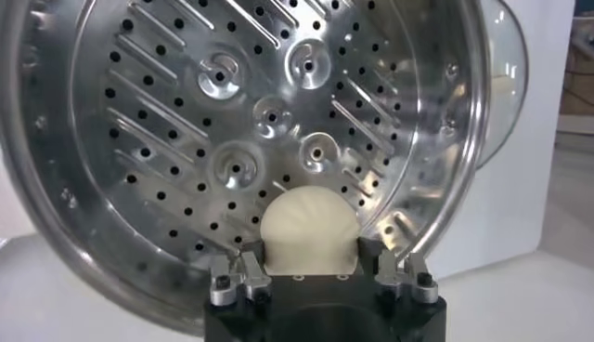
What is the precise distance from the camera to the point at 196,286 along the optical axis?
23.6 centimetres

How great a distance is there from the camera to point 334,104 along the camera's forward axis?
10.29 inches

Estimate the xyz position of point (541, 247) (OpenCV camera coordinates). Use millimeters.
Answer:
(488, 148, 618)

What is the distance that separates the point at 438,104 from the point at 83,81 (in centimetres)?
26.8

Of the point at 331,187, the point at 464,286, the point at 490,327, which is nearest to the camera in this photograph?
the point at 331,187

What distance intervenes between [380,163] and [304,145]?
0.245ft

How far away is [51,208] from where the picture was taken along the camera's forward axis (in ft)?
0.531

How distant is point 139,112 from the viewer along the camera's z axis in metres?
0.220

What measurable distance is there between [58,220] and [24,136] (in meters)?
0.046

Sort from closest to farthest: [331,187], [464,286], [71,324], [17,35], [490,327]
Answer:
[17,35] < [331,187] < [71,324] < [490,327] < [464,286]

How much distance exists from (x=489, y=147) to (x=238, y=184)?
441 mm

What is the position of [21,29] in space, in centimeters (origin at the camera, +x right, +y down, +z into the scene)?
(-13.0, -6.8, 14.3)

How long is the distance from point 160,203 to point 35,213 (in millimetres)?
87

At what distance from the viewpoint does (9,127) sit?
14.7cm

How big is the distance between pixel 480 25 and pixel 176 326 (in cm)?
27.8

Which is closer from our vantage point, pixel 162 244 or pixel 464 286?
pixel 162 244

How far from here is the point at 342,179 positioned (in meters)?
0.279

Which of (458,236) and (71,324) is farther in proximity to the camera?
(458,236)

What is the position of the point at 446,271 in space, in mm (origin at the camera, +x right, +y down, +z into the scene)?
(253, 168, 529)

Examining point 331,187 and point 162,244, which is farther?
point 331,187

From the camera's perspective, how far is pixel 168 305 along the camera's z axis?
0.187 m

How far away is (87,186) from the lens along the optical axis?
0.216 metres

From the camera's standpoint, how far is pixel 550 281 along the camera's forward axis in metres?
0.520
